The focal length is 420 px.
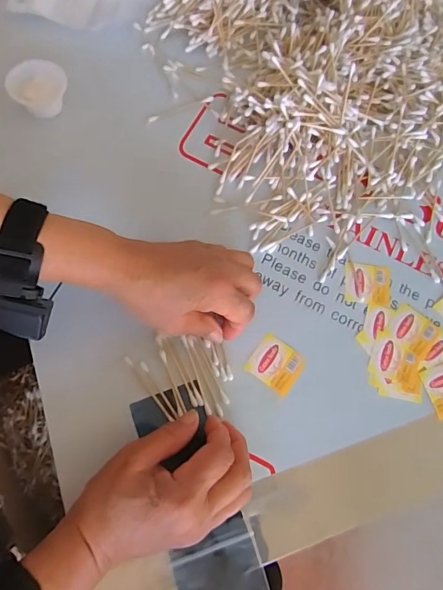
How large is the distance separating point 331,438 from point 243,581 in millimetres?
126

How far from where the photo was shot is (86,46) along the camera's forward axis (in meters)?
0.45

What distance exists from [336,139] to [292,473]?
31.2 cm

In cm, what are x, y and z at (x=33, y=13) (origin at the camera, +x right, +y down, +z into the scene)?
(-19.5, -29.3, 43.9)

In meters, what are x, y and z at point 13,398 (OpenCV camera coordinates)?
(-0.358, 0.179, 0.729)

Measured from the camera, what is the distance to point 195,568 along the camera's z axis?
308mm

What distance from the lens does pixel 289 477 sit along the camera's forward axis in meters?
0.34

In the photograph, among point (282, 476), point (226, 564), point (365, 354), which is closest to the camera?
point (226, 564)

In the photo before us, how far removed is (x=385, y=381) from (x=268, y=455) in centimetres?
12.3

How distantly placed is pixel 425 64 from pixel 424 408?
0.35 metres

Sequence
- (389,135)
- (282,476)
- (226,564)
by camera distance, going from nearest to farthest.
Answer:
(226,564)
(282,476)
(389,135)

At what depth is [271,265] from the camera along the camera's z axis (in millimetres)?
398

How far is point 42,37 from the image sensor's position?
44.3 cm

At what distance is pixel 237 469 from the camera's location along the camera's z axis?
29.8 cm

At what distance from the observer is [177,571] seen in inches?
12.11

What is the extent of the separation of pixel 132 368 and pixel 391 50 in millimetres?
418

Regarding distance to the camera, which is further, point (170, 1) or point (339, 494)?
point (170, 1)

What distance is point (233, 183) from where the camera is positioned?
1.362ft

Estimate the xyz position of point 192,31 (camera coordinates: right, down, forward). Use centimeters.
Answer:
(-3.2, -28.4, 45.5)

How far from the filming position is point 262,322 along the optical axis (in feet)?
1.24

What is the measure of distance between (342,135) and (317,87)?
0.05 meters

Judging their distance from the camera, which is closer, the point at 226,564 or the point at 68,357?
the point at 226,564

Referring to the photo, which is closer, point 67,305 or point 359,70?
point 67,305
